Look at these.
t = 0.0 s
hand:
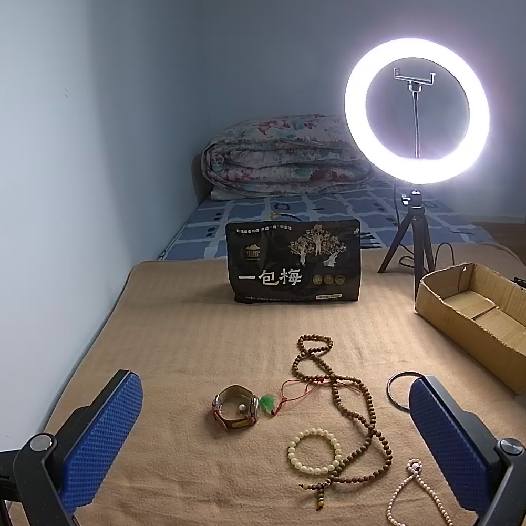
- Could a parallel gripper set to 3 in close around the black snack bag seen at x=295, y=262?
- no
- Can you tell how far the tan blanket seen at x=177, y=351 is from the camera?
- 19.1 in
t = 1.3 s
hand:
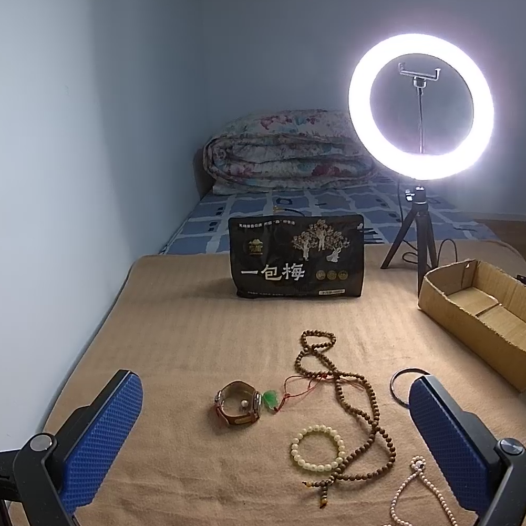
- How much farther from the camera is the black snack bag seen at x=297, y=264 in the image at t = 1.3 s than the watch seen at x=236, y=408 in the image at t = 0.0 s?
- 7.0 in
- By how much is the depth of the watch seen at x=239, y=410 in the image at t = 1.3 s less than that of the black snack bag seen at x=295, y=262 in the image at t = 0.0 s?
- 7.4 in
